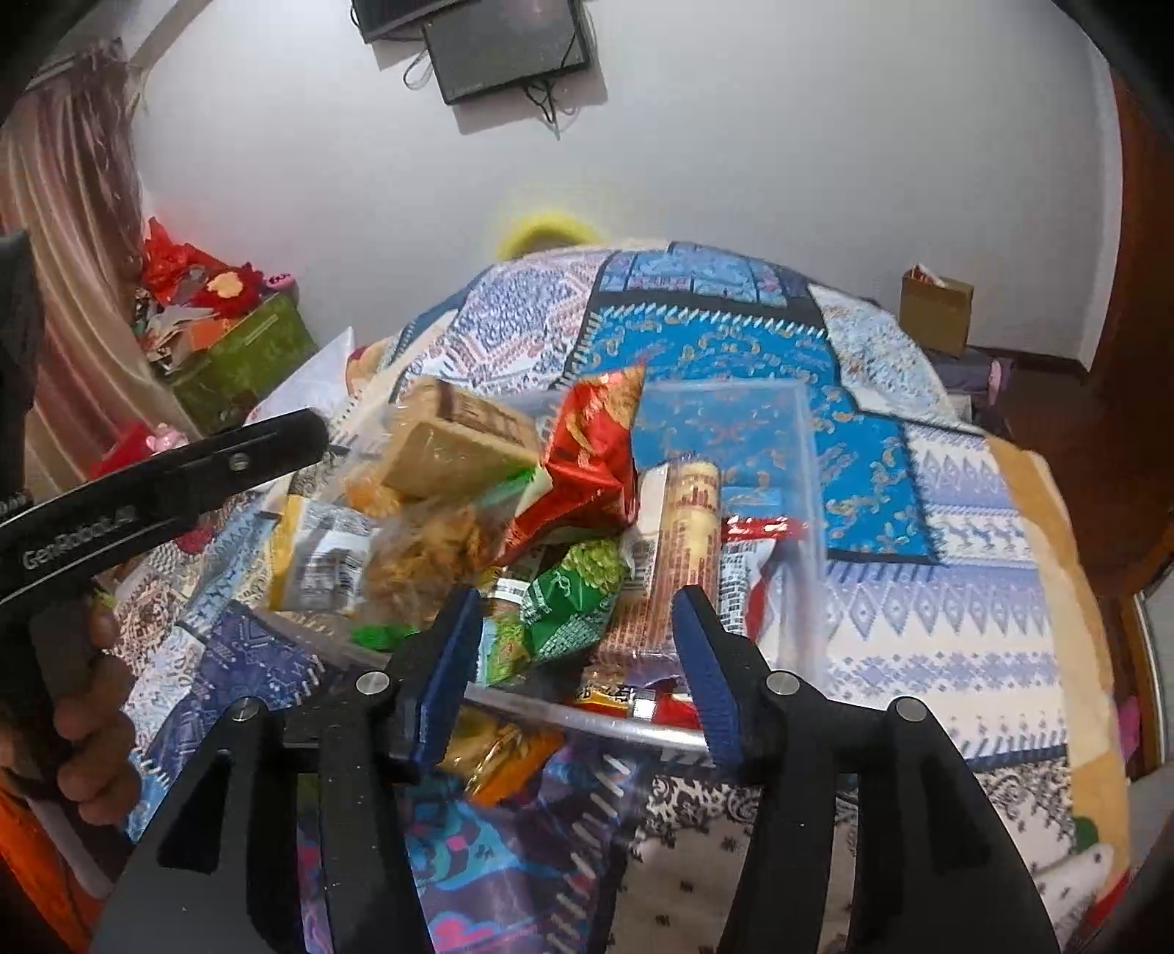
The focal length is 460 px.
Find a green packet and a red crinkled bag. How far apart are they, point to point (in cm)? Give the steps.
Green packet: at (577, 595), depth ≈ 16.6 cm
Red crinkled bag: at (595, 456), depth ≈ 17.3 cm
Difference across the image ≈ 5.3 cm
Depth difference = 17.3 - 16.6 = 0.7 cm
Total distance = √(difference across the image² + depth difference²) = √(5.3² + 0.7²) = 5.3 cm
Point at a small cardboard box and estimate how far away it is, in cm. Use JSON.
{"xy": [940, 309], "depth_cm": 77.9}
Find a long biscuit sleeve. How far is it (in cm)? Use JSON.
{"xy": [687, 529], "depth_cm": 18.1}
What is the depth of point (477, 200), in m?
1.098
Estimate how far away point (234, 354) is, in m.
1.125
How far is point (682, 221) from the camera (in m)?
1.066
